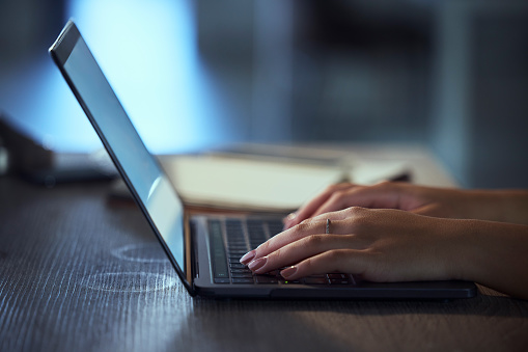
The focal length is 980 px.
Query: how far away is the laptop keyboard from the camera in this shot
(a) 0.791 m
(b) 0.370 m
(c) 0.173 m
(d) 1.692 m
Result: (a)
